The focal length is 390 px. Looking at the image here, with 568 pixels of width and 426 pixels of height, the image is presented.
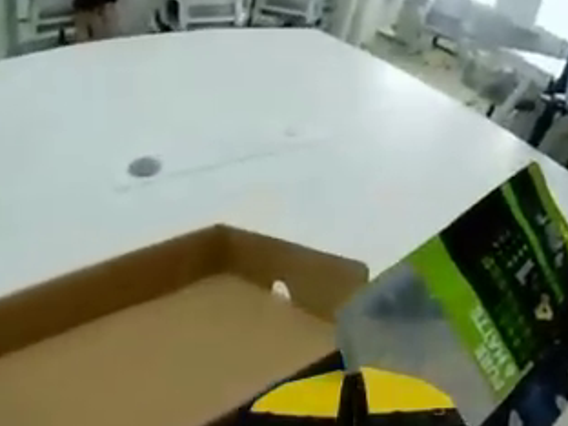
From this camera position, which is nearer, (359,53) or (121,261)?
(121,261)

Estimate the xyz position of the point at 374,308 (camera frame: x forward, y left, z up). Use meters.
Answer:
(0.132, -0.031, -0.034)

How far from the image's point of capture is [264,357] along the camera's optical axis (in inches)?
7.51

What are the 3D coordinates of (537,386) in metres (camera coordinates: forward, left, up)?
(0.153, -0.127, -0.094)

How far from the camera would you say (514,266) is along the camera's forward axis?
157mm

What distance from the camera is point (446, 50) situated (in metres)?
4.040

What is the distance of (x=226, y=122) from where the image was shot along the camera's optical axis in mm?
545

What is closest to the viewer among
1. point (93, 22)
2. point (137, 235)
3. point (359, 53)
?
point (137, 235)

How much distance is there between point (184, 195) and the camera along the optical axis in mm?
408

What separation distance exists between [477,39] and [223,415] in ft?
15.643

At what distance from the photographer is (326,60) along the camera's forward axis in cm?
85.0

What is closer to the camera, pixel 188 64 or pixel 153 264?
pixel 153 264

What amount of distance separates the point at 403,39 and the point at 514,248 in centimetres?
486.2

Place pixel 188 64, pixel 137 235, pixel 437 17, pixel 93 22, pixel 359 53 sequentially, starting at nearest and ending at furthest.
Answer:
pixel 137 235 < pixel 188 64 < pixel 359 53 < pixel 93 22 < pixel 437 17

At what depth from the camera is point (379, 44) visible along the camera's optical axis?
4.168 meters

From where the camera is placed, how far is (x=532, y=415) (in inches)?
6.05

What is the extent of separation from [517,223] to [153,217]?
32.4cm

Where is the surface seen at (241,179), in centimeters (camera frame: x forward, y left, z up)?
(44.3, 5.0, 3.8)

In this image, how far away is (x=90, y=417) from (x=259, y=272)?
158 mm

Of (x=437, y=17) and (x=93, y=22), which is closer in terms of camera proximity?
(x=93, y=22)

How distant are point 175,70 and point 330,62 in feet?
1.200

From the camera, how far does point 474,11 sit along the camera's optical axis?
12.063 ft

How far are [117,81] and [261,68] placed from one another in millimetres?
291
